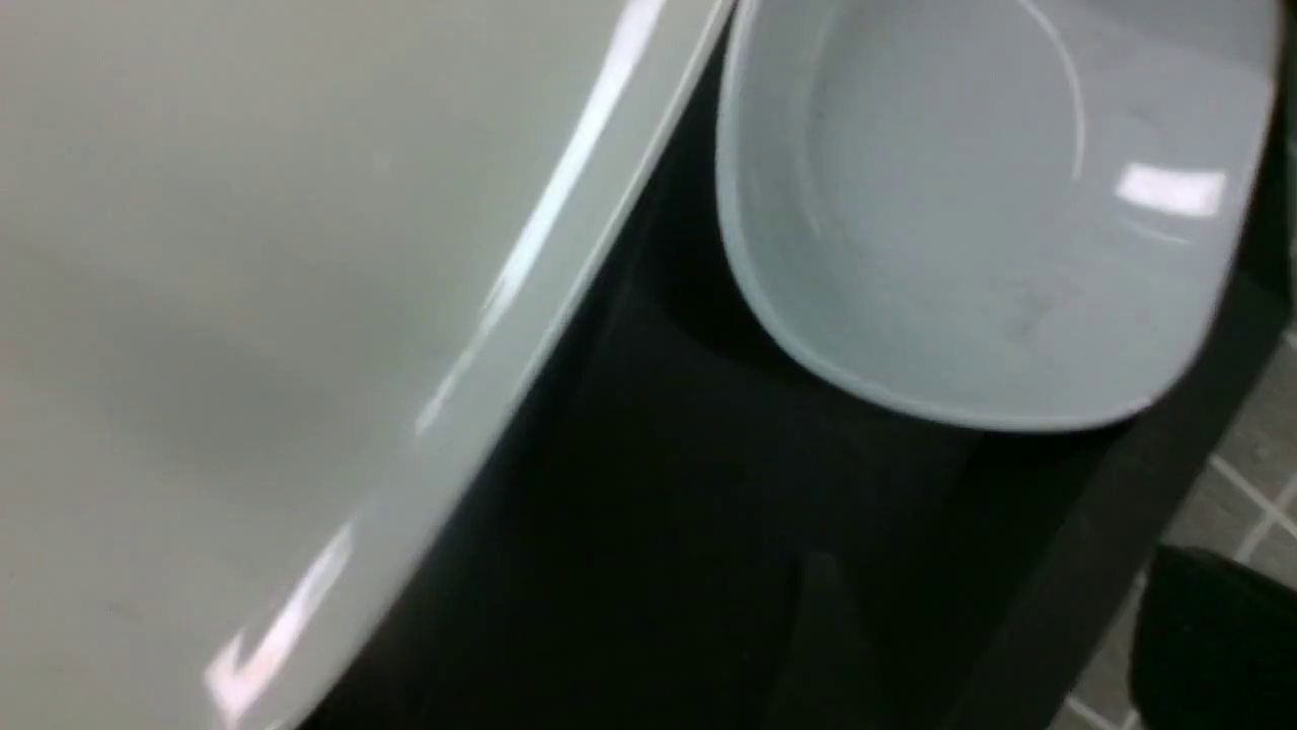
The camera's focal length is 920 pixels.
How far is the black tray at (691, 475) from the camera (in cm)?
21.8
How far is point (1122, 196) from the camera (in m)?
0.231
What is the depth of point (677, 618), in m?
0.227
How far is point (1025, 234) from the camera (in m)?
0.233
